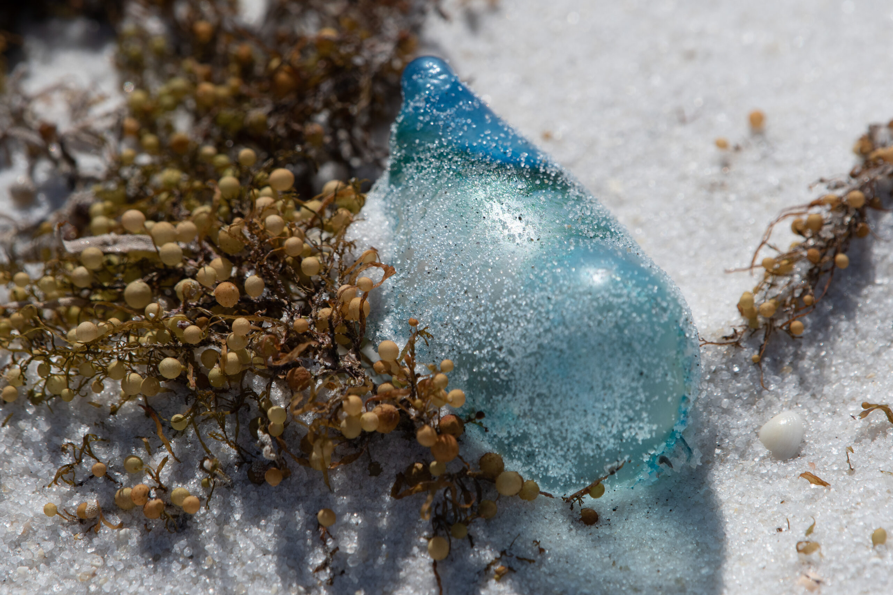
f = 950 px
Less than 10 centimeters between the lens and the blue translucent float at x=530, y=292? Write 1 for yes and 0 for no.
0

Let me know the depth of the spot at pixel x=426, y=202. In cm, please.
About 14.1 centimeters.

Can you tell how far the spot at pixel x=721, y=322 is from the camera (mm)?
About 148 millimeters.

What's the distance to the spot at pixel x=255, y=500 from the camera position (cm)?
About 13.5 centimeters.

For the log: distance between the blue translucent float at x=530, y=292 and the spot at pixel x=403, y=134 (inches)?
About 1.5 inches.

